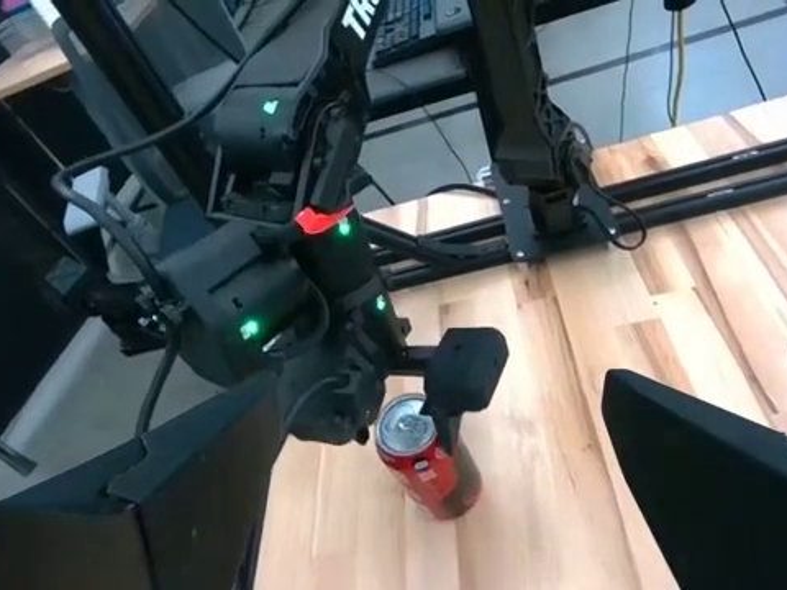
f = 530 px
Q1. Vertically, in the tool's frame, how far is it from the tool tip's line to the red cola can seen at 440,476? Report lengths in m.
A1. down 0.220m

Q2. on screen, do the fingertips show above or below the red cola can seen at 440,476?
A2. above

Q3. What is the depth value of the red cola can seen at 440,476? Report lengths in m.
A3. around 0.415m

